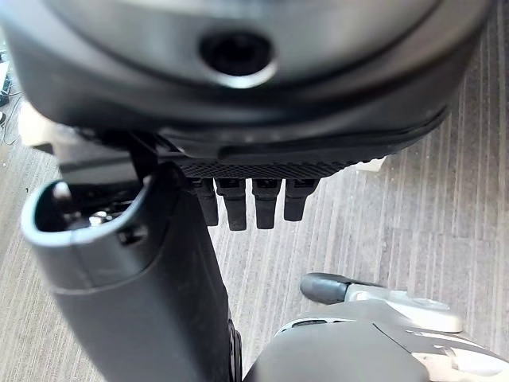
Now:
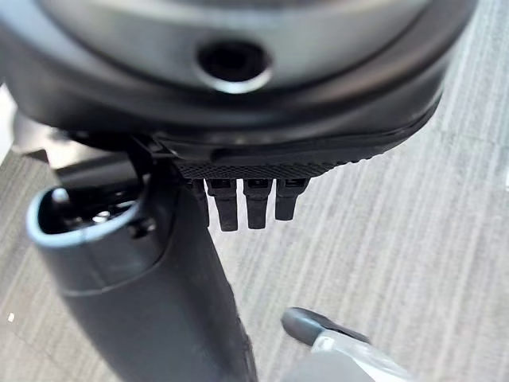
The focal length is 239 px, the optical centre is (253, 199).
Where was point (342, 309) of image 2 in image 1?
[253, 316]
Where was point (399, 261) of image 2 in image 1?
[293, 264]
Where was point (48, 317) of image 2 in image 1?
[21, 365]
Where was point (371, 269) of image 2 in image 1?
[271, 275]
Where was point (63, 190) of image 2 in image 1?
on the gripper
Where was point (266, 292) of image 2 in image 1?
hidden
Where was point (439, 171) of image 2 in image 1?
hidden
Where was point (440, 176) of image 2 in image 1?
hidden
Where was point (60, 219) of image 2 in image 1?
on the gripper
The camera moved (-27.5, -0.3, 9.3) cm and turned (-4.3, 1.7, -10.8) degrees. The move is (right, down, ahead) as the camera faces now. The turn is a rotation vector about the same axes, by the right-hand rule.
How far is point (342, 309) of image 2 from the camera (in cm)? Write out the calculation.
Match in image 1: (253, 316)
Lens distortion: small
With the camera's turn undone = (253, 316) rotated by (4.3, -1.7, 10.8) degrees = (226, 292)
Shift in x = 226 - 342 = -116 px
Pixels from centre = 226 - 253 = -27 px
Depth = (focal length * move right - pixels from centre * move ahead) / shift = (239 * (-27.5) - (-27) * 9.3) / (-116) = (-6572.5 - (-251.1)) / (-116) = -6321.4 / (-116) = 54.5 cm
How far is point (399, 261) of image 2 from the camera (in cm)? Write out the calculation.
Match in image 1: (293, 264)
Lens distortion: small
With the camera's turn undone = (293, 264) rotated by (4.3, -1.7, 10.8) degrees = (274, 250)
Shift in x = 274 - 399 = -125 px
Pixels from centre = 274 - 253 = 21 px
Depth = (focal length * move right - pixels from centre * move ahead) / shift = (239 * (-27.5) - 21 * 9.3) / (-125) = (-6572.5 - 195.3) / (-125) = -6767.8 / (-125) = 54.1 cm
